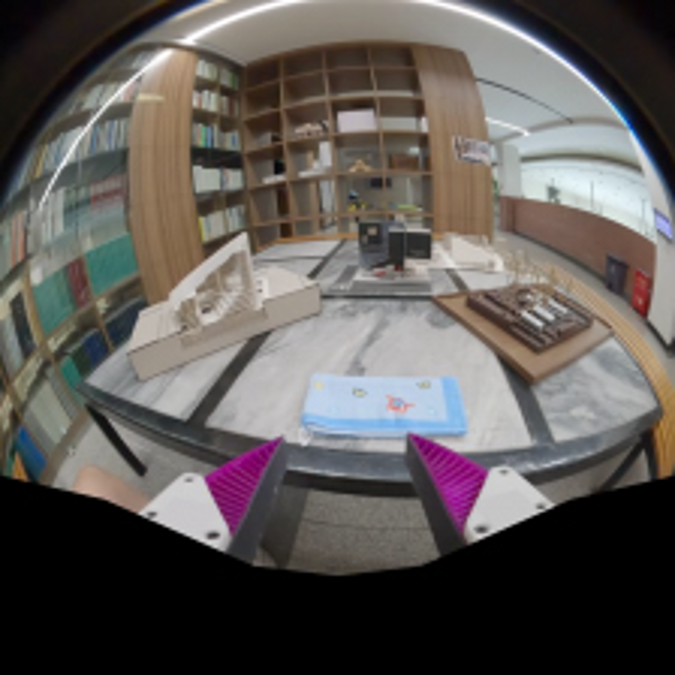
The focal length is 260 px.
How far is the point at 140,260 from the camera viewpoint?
4.568 ft

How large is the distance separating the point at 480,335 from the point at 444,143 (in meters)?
2.70

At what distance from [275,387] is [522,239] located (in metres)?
6.96

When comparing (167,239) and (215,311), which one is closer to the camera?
(215,311)

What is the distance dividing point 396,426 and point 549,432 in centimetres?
27.3

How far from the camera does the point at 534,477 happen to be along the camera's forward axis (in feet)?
0.84

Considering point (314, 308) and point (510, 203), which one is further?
point (510, 203)

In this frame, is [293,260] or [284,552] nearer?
[284,552]

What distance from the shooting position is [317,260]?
1354 mm

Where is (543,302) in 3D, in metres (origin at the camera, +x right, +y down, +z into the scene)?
(0.617, -0.102, 0.603)

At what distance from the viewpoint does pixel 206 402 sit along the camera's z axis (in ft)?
1.48

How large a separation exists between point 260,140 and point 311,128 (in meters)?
0.98

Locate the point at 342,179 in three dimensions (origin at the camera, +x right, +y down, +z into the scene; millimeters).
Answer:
(50, -1964, 2867)

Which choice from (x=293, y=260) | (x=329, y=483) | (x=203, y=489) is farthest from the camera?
(x=293, y=260)

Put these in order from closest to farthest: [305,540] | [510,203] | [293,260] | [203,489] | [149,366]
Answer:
[203,489] < [149,366] < [305,540] < [293,260] < [510,203]

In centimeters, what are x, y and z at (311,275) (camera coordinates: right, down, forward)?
(-11.1, -26.1, 110.1)

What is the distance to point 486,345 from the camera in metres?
0.54

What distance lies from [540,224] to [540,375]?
6476mm

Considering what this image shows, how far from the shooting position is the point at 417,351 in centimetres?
55.5

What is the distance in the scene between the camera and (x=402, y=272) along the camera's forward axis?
3.272 feet

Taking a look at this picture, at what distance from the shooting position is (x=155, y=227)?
4.789 ft

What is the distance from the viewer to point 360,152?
3004 mm

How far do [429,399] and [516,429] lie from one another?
16.2cm
